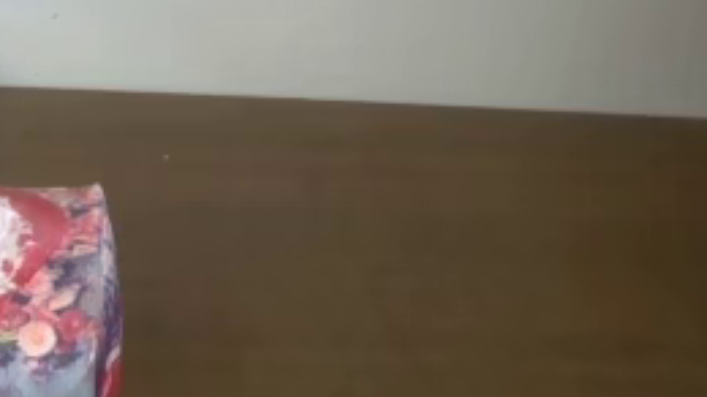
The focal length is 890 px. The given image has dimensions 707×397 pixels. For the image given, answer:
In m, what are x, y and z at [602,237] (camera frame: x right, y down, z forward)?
(0.135, 0.022, 0.520)

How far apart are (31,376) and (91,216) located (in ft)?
0.31

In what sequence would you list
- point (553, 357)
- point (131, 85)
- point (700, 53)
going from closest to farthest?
point (553, 357) → point (131, 85) → point (700, 53)

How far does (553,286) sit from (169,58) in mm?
300

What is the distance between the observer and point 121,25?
1.921ft

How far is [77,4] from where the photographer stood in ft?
1.88

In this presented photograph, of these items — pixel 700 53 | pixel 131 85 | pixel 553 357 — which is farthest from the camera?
pixel 700 53

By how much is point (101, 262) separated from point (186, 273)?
0.10m

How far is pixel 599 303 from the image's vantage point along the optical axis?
0.46 m

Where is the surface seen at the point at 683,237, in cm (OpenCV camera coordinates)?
(18.2, 2.2, 53.3)

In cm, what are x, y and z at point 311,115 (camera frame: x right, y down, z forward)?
(-3.2, -5.8, 61.7)

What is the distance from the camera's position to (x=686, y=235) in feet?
1.76

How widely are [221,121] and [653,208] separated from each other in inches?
10.72

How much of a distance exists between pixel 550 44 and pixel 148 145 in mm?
290

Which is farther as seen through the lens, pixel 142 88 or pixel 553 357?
pixel 142 88

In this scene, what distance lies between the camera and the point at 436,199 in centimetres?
53.2

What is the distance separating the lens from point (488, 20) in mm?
625

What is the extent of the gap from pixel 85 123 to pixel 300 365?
0.859ft

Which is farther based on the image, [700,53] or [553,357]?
[700,53]

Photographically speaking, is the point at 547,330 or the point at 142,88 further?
the point at 142,88

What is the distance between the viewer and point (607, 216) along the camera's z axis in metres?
0.54

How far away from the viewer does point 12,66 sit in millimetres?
587

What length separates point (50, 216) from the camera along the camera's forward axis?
34.8 centimetres
